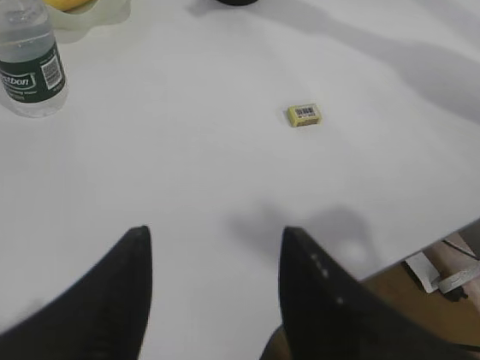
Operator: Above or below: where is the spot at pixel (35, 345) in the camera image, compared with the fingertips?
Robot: Below.
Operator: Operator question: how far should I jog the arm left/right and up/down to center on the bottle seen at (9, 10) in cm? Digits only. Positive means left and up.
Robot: 16.4, 5.0
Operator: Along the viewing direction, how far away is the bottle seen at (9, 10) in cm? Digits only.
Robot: 34.6
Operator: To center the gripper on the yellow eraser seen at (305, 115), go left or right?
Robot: right
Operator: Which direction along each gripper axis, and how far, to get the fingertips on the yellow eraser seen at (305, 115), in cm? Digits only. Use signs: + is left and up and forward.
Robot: -10.1, -5.8, 32.7
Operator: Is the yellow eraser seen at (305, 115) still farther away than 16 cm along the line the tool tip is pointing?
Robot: Yes.
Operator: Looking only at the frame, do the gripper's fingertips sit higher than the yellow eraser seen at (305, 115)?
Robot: No.
